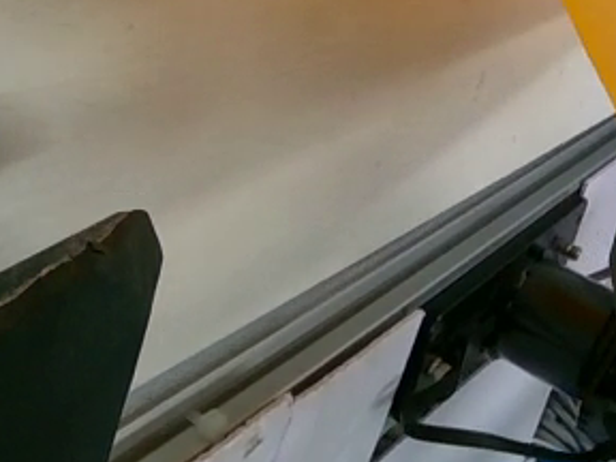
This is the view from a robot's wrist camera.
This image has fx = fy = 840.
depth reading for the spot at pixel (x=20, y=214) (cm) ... 17.3
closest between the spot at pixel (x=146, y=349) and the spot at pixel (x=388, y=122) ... spot at pixel (x=146, y=349)
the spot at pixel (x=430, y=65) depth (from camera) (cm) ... 28.4
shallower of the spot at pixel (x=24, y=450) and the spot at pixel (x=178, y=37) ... spot at pixel (x=24, y=450)
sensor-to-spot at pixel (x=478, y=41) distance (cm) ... 30.7
